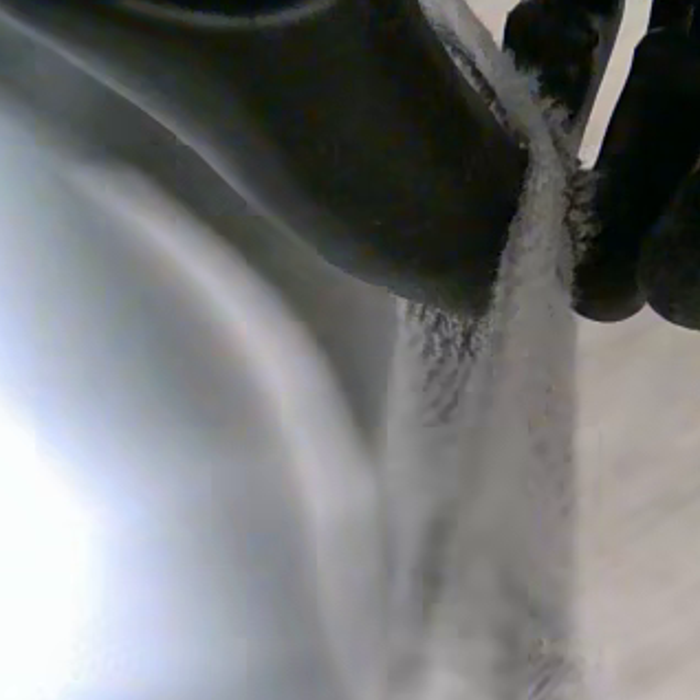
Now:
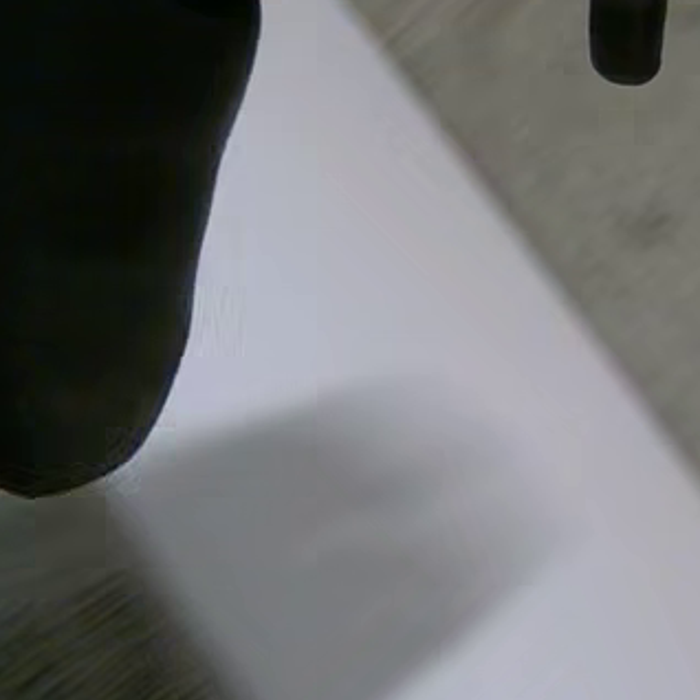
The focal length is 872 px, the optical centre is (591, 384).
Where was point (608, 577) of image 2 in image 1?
out of view
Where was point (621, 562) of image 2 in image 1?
out of view
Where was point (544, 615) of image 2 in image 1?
out of view
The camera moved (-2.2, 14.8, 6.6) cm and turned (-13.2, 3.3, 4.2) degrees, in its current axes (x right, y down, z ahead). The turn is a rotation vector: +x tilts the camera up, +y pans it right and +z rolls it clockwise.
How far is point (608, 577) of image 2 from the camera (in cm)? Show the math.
In image 1: out of view, so can't triangulate
Estimated depth: about 41.0 cm
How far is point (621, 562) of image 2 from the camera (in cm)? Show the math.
In image 1: out of view, so can't triangulate
Estimated depth: about 42.6 cm
